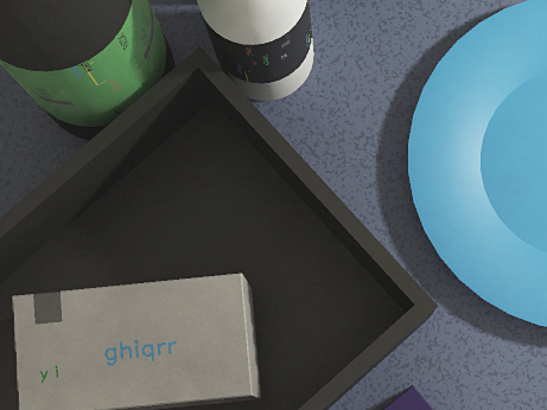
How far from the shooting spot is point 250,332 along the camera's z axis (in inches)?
28.28

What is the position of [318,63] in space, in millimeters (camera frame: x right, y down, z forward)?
(28, -89, 790)

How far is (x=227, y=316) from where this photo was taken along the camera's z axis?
68.9cm

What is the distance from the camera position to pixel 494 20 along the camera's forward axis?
0.77 metres

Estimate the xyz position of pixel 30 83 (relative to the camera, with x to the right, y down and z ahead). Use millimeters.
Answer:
(-129, -64, 669)

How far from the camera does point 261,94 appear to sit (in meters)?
0.77

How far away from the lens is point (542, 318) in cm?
73.9

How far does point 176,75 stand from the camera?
71.6 cm

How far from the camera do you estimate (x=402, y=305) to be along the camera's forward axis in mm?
735

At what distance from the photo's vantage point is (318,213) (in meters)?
0.75

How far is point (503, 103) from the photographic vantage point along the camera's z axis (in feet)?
2.54

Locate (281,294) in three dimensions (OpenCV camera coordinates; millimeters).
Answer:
(5, 55, 762)
